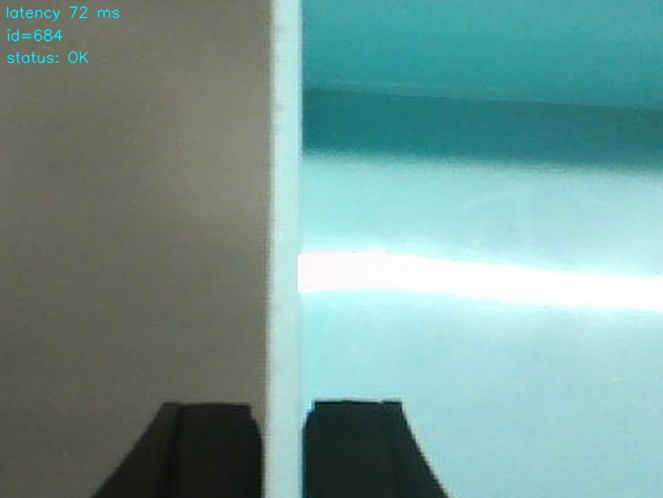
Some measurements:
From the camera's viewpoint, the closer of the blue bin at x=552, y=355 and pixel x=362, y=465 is pixel x=362, y=465.
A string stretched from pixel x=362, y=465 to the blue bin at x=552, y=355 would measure 263 mm.
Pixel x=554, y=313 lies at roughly 374 mm from the camera.
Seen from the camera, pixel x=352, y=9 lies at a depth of 370 mm.
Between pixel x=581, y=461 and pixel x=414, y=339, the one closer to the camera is pixel x=581, y=461.
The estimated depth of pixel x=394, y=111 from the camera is 595 mm.
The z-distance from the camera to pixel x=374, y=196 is 459 mm.
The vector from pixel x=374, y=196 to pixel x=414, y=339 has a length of 134 mm.
